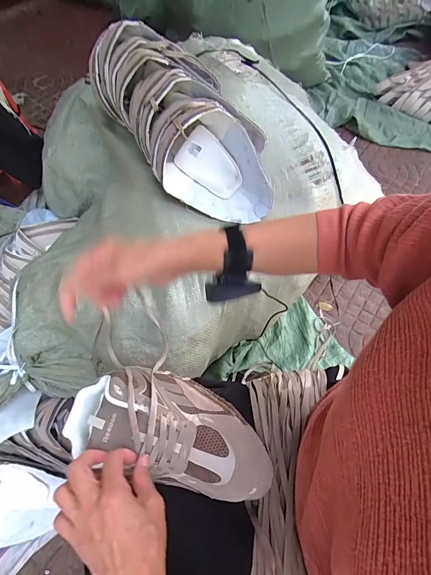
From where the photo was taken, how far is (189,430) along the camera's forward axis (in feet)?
1.26

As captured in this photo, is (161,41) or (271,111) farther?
(271,111)

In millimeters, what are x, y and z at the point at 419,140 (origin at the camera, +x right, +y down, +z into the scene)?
(866, -625, 1313)

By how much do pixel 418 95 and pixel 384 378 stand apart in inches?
59.74

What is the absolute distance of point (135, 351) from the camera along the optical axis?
1.717 ft

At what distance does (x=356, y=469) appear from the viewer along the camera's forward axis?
232 millimetres

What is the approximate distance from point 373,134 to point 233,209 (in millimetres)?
1049

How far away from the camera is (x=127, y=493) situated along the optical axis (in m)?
0.30

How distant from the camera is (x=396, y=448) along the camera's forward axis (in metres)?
0.21

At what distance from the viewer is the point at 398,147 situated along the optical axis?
1299 millimetres

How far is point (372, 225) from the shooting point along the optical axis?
320mm

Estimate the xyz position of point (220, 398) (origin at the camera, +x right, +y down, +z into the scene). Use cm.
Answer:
(0.7, 15.7, 43.6)

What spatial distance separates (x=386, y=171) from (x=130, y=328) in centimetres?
122.0

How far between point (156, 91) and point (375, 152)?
1.11 metres

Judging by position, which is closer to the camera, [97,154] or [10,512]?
[10,512]

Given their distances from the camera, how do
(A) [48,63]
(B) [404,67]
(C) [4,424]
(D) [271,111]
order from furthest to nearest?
(B) [404,67] > (A) [48,63] > (D) [271,111] > (C) [4,424]

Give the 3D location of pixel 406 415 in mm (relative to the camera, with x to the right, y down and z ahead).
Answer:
(129, 86, 209)

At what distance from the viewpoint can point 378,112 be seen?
1349 mm

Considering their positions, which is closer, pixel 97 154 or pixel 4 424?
pixel 4 424

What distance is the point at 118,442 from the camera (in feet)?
1.25

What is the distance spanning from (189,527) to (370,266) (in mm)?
384

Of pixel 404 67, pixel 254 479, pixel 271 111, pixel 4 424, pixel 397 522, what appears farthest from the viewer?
pixel 404 67

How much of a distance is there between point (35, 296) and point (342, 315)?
798 millimetres
